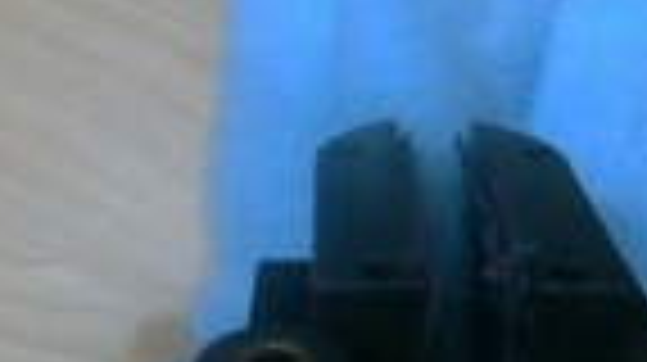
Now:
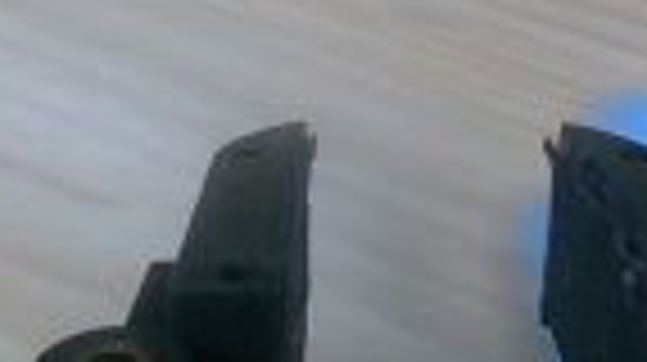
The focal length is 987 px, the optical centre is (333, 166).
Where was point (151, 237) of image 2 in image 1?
out of view
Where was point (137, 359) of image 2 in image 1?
on the gripper
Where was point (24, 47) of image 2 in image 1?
out of view
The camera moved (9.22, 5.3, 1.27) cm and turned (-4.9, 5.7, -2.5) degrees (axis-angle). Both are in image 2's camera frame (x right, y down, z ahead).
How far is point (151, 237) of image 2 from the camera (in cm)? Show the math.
Same point in image 1: out of view, so can't triangulate
Depth ~ 17.3 cm
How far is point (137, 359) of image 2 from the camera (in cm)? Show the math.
Same point in image 1: it moves with the camera, so can't triangulate
Depth ~ 7.3 cm
